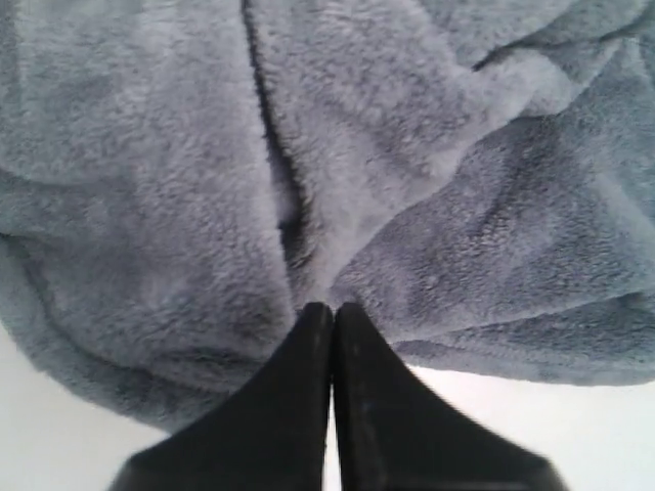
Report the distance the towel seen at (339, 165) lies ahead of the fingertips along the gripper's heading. 1.9 in
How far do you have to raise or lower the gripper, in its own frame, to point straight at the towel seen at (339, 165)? up by 1.5 in
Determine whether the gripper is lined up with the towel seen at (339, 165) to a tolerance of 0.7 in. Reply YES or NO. NO
